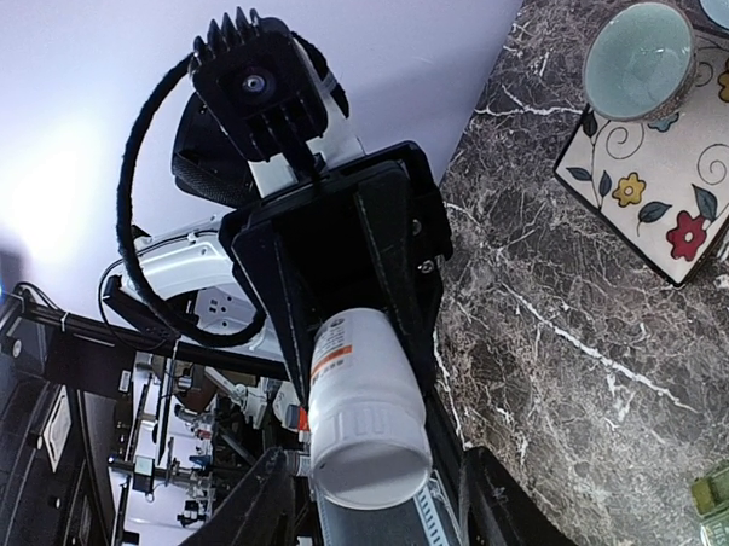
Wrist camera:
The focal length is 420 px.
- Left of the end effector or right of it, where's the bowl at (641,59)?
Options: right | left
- right
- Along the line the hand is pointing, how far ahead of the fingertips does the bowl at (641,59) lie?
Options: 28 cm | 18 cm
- 28 cm
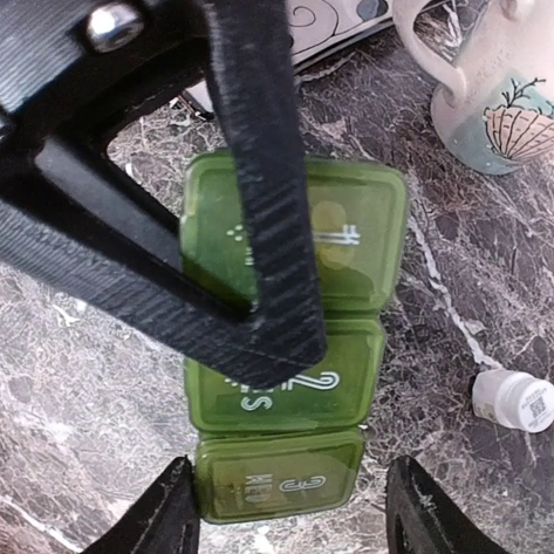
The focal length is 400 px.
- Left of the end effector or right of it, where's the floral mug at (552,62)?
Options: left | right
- right
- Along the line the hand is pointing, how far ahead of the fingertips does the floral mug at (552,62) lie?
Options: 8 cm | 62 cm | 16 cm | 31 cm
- 8 cm
